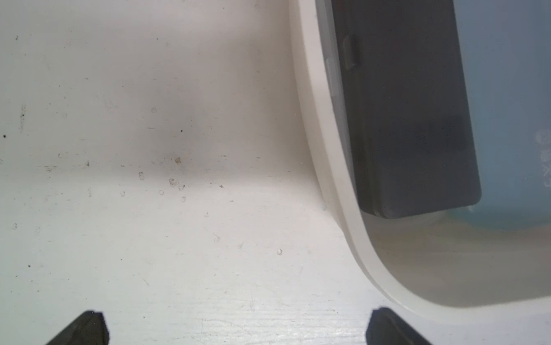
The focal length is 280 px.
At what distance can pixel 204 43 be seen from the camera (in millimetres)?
198

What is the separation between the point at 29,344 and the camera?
168 mm

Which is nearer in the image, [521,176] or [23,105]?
[23,105]

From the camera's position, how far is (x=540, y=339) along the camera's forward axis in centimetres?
26.1

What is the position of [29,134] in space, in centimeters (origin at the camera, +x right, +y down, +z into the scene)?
(-16.8, -2.4, 16.9)

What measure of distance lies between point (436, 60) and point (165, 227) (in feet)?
0.674

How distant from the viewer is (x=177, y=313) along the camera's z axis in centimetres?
19.2

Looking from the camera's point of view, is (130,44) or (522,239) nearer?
(130,44)

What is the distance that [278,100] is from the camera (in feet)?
0.691

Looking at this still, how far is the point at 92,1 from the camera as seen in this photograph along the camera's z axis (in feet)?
0.588

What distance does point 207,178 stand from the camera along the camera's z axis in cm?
19.7

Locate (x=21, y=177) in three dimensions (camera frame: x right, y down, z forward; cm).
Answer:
(-17.2, 0.3, 16.8)

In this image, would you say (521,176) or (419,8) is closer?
(419,8)

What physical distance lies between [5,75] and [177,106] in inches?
4.63

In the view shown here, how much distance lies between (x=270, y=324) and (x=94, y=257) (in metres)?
0.133

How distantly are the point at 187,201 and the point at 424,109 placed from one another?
0.165m

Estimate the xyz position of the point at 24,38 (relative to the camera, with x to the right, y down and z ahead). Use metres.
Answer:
(-0.173, -0.087, 0.168)

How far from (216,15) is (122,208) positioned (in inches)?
5.83

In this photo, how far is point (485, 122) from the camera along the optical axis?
21.0cm

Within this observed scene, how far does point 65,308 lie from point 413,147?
24.8 centimetres

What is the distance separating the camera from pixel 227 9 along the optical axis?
20.2 cm
